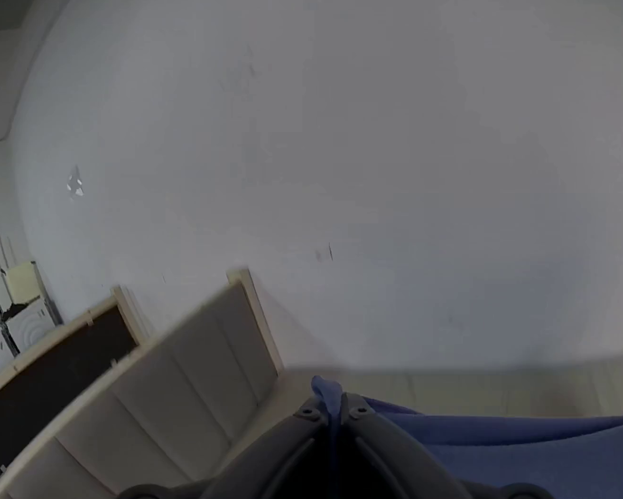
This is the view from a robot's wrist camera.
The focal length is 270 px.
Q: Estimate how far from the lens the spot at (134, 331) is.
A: The spot at (134, 331) sits about 1203 mm away.
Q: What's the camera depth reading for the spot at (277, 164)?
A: That's 678 mm.
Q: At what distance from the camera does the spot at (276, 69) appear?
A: It's 596 mm away.
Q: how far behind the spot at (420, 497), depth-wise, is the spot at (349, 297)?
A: Looks like 685 mm.
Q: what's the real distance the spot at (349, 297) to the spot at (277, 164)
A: About 402 mm apart.
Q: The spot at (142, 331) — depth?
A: About 1240 mm from the camera.
